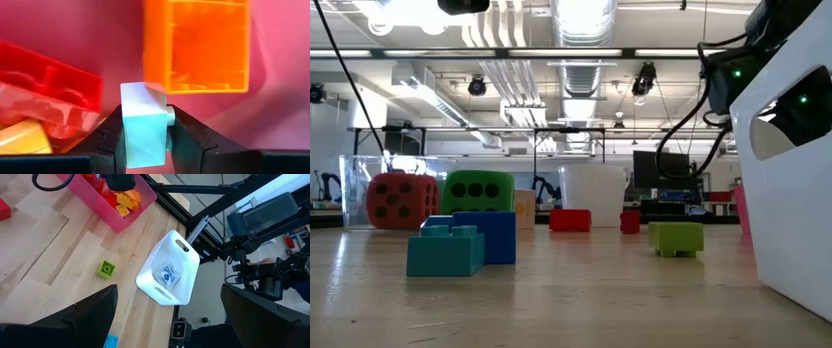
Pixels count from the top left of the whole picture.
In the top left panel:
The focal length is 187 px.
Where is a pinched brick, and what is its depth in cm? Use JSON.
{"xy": [143, 124], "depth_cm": 8.5}
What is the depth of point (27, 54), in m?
0.108
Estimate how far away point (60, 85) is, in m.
0.109
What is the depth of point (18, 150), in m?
0.110
